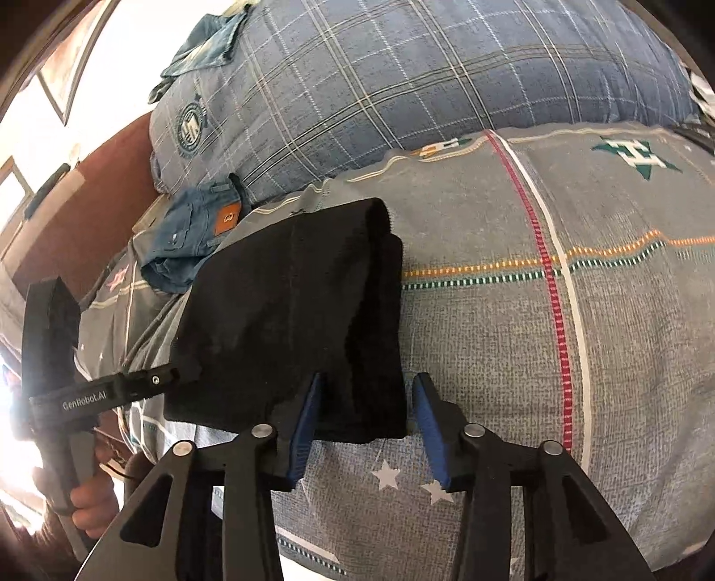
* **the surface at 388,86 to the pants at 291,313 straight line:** 0.39 meters
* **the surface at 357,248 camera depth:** 0.15 meters
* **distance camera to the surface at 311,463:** 0.14 meters
